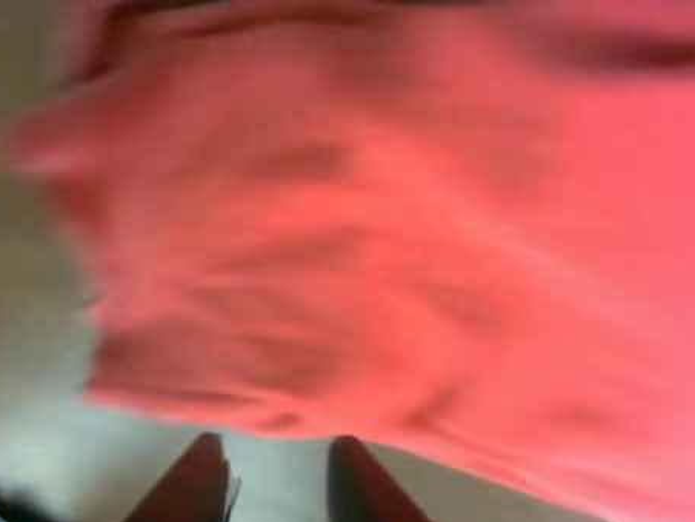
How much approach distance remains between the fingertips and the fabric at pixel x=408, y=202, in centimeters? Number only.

13.2

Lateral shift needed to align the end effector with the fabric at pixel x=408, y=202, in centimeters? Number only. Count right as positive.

5.5

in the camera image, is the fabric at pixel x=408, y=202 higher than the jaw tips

yes

